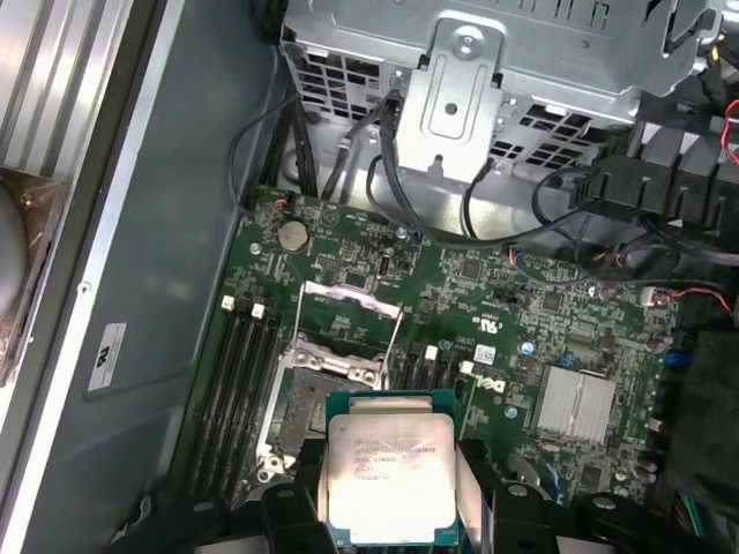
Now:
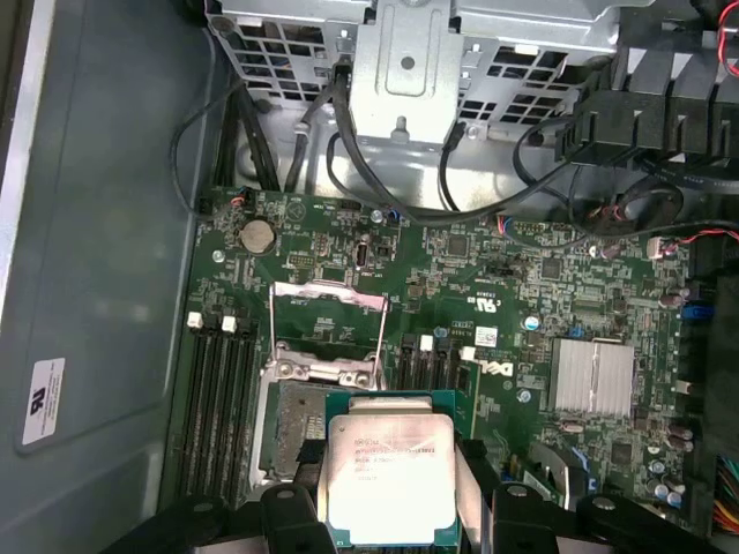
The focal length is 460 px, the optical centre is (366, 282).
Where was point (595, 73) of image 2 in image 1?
[614, 137]
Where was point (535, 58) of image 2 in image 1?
[562, 117]
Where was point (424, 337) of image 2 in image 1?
[429, 347]
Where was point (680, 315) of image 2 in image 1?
[663, 360]
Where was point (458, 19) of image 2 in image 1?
[501, 75]
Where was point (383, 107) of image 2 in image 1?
[424, 145]
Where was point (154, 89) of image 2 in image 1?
[225, 98]
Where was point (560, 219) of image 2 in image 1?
[566, 258]
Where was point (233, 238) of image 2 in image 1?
[271, 234]
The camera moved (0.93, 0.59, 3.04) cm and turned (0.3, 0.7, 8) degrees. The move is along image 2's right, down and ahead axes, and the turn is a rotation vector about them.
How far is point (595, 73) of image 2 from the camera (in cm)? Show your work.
Same point in image 1: (614, 137)
Lens distortion: small
With the camera's turn undone = (614, 137) rotated by (-0.3, -0.7, -8) degrees = (584, 108)
Disparity in y = 108 - 73 = 35 px
Pixels from centre = 108 - 282 = -174 px
Depth = (focal length * move down - pixels from centre * move ahead) / disparity = (460 * 0.59 - (-174) * 3.04) / 35 = (271.4 - (-528.96)) / 35 = 800.36 / 35 = 22.9 cm
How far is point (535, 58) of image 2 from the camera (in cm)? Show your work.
Same point in image 1: (562, 117)
Lens distortion: small
With the camera's turn undone = (562, 117) rotated by (-0.3, -0.7, -8) degrees = (531, 95)
Disparity in y = 95 - 58 = 37 px
Pixels from centre = 95 - 282 = -187 px
Depth = (focal length * move down - pixels from centre * move ahead) / disparity = (460 * 0.59 - (-187) * 3.04) / 37 = (271.4 - (-568.48)) / 37 = 839.88 / 37 = 22.7 cm
